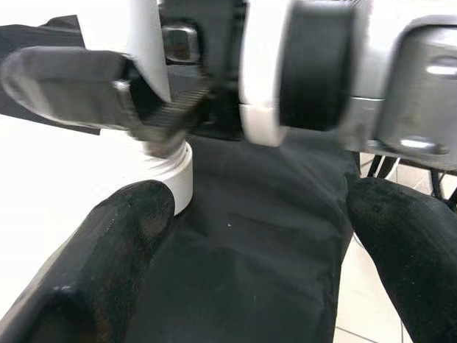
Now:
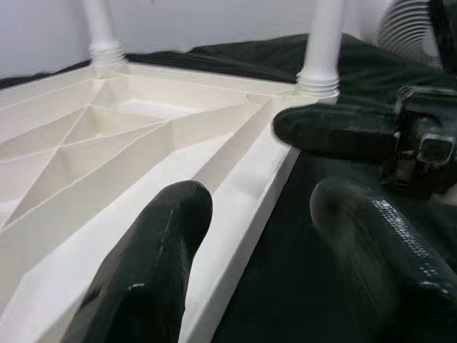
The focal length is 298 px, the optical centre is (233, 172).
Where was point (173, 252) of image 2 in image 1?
on the gripper
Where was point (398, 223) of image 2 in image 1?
on the gripper
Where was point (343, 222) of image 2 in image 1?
on the gripper
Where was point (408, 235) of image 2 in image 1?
on the gripper
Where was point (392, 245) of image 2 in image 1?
on the gripper
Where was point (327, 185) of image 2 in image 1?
on the gripper
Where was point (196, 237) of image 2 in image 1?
on the gripper
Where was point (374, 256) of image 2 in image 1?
on the gripper
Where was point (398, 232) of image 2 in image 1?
on the gripper
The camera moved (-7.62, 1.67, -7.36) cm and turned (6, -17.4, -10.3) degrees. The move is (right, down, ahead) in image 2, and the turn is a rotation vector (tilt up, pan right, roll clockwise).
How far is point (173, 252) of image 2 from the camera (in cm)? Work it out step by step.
Match in image 1: it moves with the camera, so can't triangulate
Depth: about 6.4 cm
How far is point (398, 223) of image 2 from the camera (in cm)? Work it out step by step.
Match in image 1: it moves with the camera, so can't triangulate
Depth: about 6.7 cm
